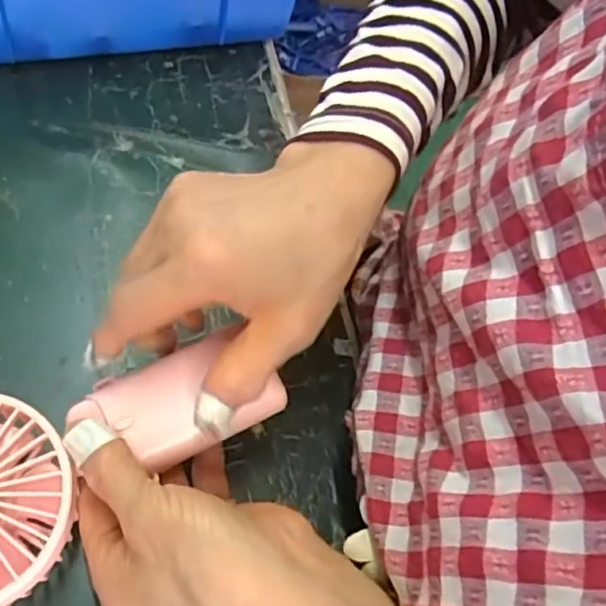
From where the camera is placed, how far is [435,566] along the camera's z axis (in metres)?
0.215

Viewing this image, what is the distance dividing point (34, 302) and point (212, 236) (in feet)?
0.507

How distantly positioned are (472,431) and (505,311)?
4.2cm

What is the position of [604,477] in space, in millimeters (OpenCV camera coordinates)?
(78, 47, 184)

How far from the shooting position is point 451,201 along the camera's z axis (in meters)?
0.259

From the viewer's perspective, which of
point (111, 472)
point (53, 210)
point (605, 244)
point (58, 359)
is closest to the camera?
point (605, 244)

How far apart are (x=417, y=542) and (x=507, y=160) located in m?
0.137

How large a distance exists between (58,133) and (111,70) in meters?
0.074

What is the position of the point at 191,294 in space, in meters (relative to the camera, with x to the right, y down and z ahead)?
(-0.044, -0.003, 0.229)

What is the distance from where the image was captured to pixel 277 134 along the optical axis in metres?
0.434

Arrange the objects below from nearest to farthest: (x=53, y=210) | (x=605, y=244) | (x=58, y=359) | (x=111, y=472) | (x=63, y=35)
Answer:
(x=605, y=244)
(x=111, y=472)
(x=58, y=359)
(x=53, y=210)
(x=63, y=35)

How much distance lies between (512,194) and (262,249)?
8.4 centimetres

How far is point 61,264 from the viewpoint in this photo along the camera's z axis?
0.342 m

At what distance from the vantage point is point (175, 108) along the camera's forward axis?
42.8 centimetres

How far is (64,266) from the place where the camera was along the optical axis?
342 millimetres

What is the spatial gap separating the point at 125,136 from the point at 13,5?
0.105m

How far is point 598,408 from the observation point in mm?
181

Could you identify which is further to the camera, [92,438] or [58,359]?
[58,359]

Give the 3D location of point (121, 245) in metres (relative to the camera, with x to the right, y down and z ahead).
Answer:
(-0.112, -0.035, 0.362)

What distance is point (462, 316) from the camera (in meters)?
0.227

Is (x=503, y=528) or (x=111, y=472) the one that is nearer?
(x=503, y=528)

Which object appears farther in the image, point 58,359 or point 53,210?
point 53,210

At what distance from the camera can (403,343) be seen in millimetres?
288
